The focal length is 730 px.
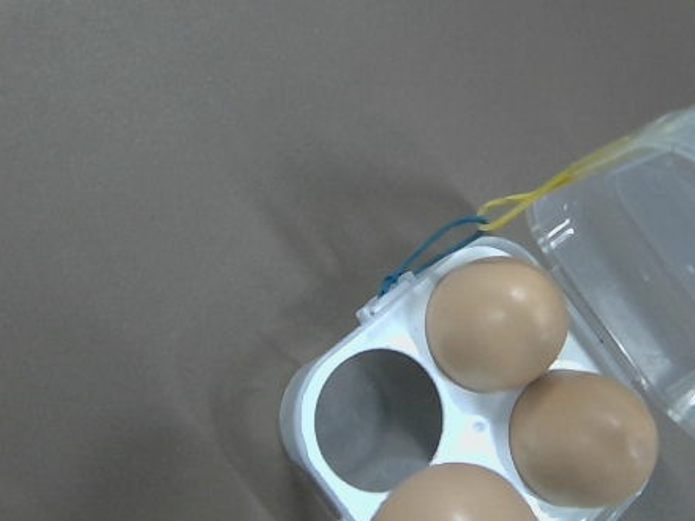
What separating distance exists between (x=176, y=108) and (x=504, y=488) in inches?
6.83

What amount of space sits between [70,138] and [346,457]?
141 mm

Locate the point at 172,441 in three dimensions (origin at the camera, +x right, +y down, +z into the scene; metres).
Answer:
(-0.055, 0.057, 0.242)

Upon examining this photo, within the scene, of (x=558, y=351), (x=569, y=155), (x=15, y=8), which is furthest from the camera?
(x=569, y=155)

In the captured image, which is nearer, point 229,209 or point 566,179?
point 566,179

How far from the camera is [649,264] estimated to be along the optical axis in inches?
10.23

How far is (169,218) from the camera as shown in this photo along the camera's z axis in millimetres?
255

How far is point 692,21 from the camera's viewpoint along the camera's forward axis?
342 millimetres

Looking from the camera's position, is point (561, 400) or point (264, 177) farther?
point (264, 177)

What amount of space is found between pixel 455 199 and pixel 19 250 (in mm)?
154

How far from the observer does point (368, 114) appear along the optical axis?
283 mm

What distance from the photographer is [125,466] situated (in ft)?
0.777

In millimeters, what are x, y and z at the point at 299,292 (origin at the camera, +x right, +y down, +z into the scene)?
(-17, 11, 262)

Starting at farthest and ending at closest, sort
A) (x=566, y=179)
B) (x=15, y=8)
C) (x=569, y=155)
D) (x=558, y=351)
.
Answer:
(x=569, y=155)
(x=15, y=8)
(x=558, y=351)
(x=566, y=179)

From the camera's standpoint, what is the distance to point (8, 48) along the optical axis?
250 mm

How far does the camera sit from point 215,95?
0.267m

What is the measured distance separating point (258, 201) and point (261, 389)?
65 millimetres

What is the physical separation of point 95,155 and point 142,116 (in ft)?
0.070

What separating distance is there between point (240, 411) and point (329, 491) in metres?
0.043

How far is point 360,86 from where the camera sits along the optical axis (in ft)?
0.933

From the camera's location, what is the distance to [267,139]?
26.9 cm

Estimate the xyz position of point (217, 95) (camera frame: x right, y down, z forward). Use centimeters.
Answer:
(-4.7, -6.0, 26.7)

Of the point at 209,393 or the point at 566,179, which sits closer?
the point at 566,179
